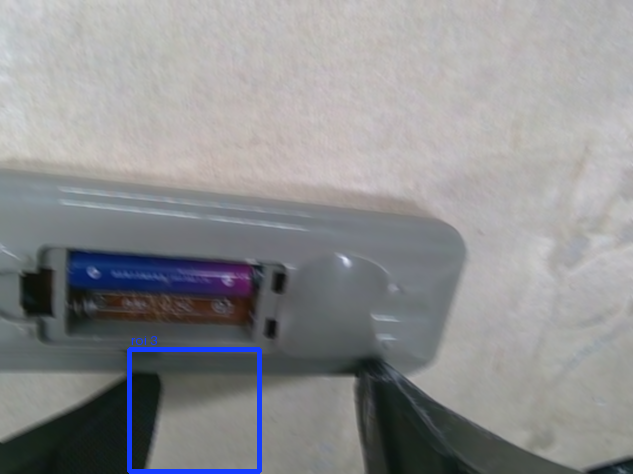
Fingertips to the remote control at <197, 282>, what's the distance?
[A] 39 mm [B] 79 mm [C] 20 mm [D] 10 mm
A
